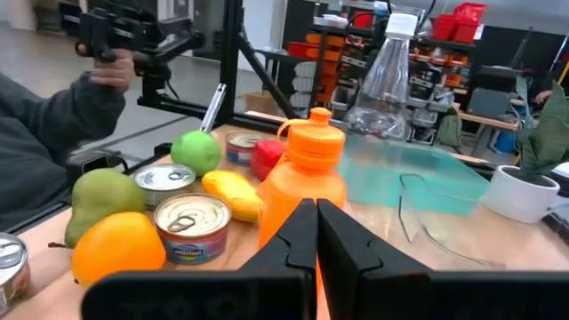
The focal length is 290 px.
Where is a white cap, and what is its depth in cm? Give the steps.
Position in the image: (402, 25)
Edges: (388, 24), (416, 26)
Apparent span = sqrt((416 - 388)^2 + (26 - 24)^2) = 28 px
Real span ≈ 3.0 cm
Distance = focal length * real span / apparent span = 290 * 3.0 / 28 = 31.1 cm
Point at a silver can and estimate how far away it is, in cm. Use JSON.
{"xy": [164, 179], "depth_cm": 41.5}
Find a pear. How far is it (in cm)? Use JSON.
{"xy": [108, 195], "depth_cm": 31.8}
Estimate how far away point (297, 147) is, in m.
0.232
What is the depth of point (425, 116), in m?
2.032
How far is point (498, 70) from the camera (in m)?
1.820
